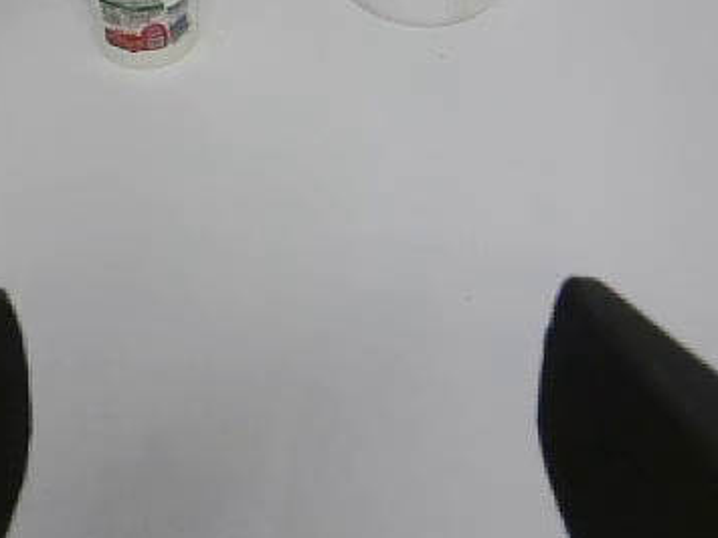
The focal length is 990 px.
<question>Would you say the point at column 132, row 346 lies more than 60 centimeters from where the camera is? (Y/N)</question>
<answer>N.</answer>
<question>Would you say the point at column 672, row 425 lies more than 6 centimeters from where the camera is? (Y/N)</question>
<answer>Y.</answer>
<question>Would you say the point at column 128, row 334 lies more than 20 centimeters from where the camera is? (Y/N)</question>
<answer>Y.</answer>
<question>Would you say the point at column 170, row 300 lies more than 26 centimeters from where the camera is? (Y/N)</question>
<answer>Y.</answer>
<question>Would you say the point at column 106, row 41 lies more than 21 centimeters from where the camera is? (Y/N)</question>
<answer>Y.</answer>
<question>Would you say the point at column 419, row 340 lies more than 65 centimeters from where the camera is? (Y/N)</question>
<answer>N.</answer>
